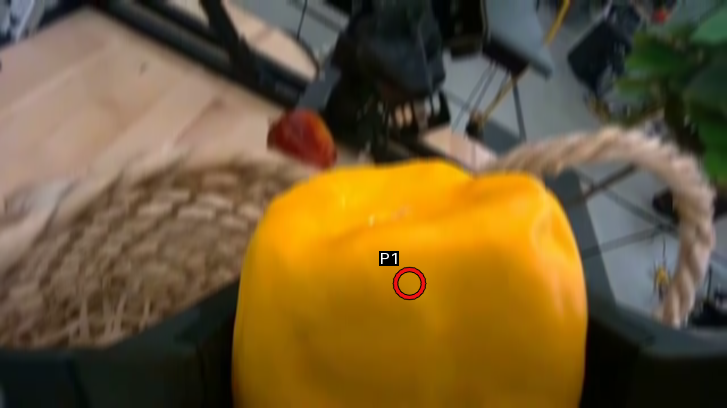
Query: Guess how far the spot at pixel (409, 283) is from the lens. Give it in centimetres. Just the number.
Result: 6
